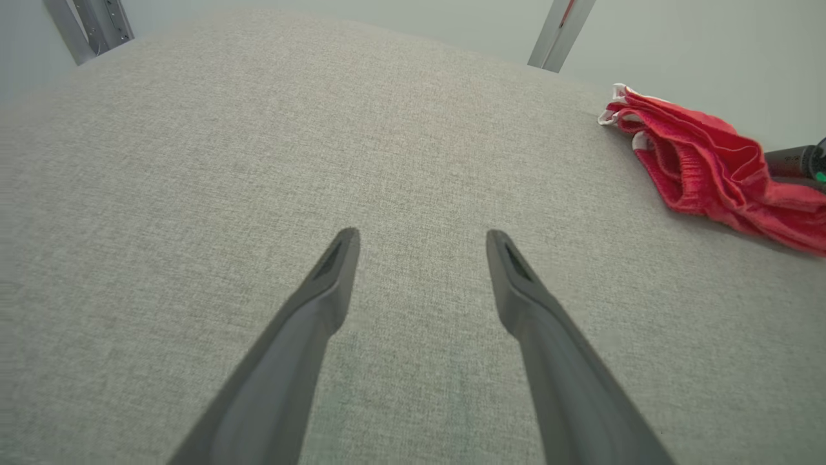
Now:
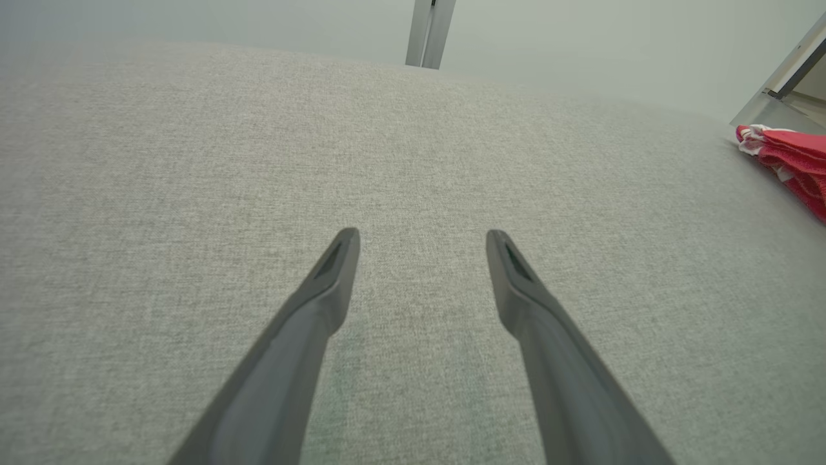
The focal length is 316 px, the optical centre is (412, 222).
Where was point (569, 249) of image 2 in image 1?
[675, 229]
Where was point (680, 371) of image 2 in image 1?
[755, 337]
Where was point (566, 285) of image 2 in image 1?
[669, 251]
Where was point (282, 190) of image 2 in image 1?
[458, 138]
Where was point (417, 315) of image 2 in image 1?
[551, 237]
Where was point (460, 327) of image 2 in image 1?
[582, 252]
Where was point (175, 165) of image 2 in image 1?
[386, 107]
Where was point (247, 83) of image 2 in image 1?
[424, 61]
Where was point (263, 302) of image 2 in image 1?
[450, 201]
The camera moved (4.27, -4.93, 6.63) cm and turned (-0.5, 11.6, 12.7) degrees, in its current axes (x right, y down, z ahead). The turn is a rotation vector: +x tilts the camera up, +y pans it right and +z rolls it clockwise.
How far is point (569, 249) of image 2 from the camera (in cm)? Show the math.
Match in image 1: (675, 229)
Lens distortion: small
With the camera's turn undone = (675, 229) rotated by (0.5, -11.6, -12.7) degrees = (577, 181)
Parallax in y = 181 - 249 = -68 px
Pixels from centre = 181 - 222 = -41 px
Depth = (focal length * move down - pixels from centre * move ahead) / parallax = (316 * (-4.93) - (-41) * 6.63) / (-68) = (-1557.88 - (-271.83)) / (-68) = -1286.05 / (-68) = 18.9 cm
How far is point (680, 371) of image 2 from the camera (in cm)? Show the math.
Match in image 1: (755, 337)
Lens distortion: too large to triangulate
Depth ≈ 15.1 cm
